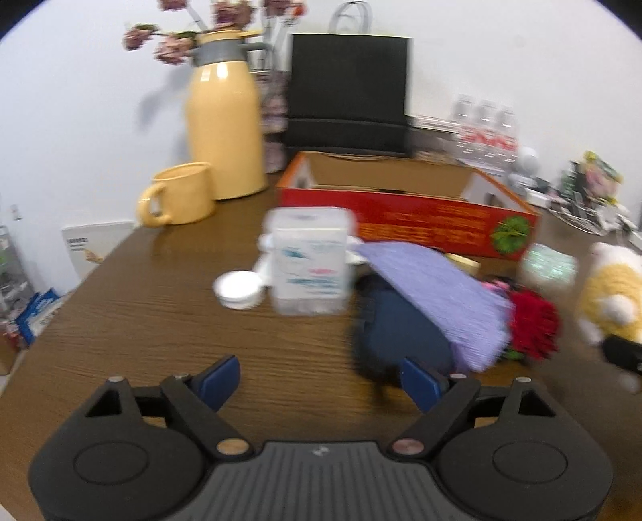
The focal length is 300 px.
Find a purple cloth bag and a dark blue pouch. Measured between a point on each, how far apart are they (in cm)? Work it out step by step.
Purple cloth bag: pixel (437, 288), depth ≈ 22.5 cm
Dark blue pouch: pixel (397, 337), depth ≈ 18.6 cm
Difference in the image plane ≈ 5.3 cm
Depth difference = 22.5 − 18.6 = 3.9 cm
Straight-line distance = √(difference in the image plane² + depth difference²) = √(5.3² + 3.9²) = 6.6 cm
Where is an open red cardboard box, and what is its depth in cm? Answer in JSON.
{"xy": [401, 208], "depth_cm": 31.1}
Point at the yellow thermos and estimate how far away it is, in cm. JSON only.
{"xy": [224, 128], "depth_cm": 41.2}
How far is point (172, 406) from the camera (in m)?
0.075
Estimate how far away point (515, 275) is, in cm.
30.9
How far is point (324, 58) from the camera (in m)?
0.465
